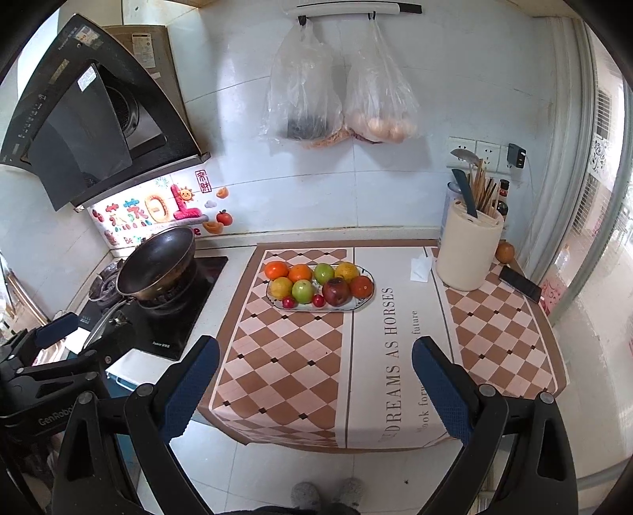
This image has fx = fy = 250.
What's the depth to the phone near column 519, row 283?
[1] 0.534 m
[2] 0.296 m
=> 1
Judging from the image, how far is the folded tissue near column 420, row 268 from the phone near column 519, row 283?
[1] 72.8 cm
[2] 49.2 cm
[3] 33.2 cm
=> 3
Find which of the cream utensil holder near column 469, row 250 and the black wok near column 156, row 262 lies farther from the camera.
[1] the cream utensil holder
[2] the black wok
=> 2
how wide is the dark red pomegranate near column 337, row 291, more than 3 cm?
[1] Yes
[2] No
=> 1
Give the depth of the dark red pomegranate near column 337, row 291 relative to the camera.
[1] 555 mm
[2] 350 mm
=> 1
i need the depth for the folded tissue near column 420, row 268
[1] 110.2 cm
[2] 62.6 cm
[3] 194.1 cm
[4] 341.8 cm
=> 2
